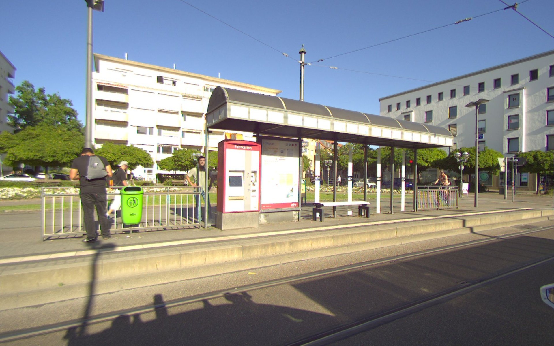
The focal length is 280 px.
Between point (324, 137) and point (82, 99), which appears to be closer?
point (82, 99)

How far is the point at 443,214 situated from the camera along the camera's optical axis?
880cm

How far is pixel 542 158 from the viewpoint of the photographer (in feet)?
98.3

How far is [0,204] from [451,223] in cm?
1672

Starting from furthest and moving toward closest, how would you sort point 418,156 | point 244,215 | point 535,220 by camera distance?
point 418,156 > point 535,220 > point 244,215

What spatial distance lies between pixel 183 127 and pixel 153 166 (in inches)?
317

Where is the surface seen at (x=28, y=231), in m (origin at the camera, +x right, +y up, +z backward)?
(-5.24, -1.14, -5.95)

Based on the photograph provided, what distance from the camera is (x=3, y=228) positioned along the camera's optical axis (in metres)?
6.25

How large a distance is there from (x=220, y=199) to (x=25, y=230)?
4124 millimetres

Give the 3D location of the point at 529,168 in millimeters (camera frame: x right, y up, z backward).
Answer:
(28375, 686, -32208)

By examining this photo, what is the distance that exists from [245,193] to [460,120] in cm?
5146

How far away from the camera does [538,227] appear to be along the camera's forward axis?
29.0 feet

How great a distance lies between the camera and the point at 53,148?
26.0 metres

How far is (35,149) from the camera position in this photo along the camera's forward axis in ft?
83.4

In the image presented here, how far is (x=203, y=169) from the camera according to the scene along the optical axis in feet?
24.3

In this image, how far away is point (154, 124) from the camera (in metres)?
46.4

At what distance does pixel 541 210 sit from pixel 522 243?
698 centimetres

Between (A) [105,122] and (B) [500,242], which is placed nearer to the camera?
(B) [500,242]

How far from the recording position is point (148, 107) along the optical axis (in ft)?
151

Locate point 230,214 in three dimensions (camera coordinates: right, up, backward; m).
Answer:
(-1.08, -0.83, -6.33)

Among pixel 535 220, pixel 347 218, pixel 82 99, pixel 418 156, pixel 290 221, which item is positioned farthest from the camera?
pixel 418 156

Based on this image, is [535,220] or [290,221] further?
[535,220]

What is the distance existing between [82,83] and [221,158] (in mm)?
2914
